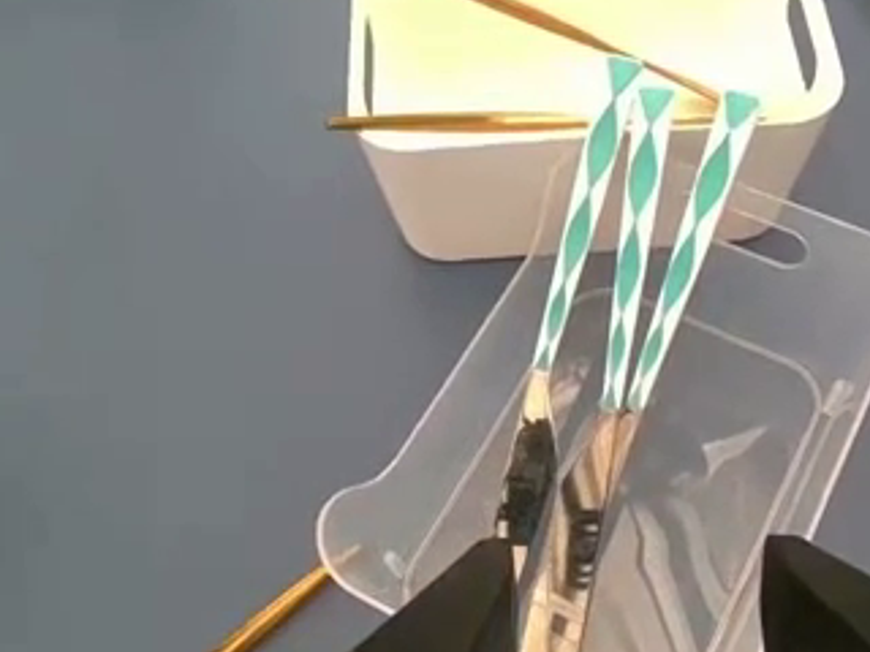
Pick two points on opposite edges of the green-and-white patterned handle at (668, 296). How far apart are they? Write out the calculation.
Real span ≈ 11.9 cm
Edges: (627, 405), (745, 95)
Apparent span = √((745 − 627)² + (405 − 95)²) = 332 px
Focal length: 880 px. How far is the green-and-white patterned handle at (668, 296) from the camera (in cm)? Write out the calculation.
Depth = focal length × real span / apparent span = 880 × 11.9 / 332 = 31.5 cm
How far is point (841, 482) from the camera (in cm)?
36.0
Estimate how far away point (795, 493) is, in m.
0.355
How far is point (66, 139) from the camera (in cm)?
45.4
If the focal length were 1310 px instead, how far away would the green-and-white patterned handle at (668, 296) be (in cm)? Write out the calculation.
Depth = focal length × real span / apparent span = 1310 × 11.9 / 332 = 47.0 cm
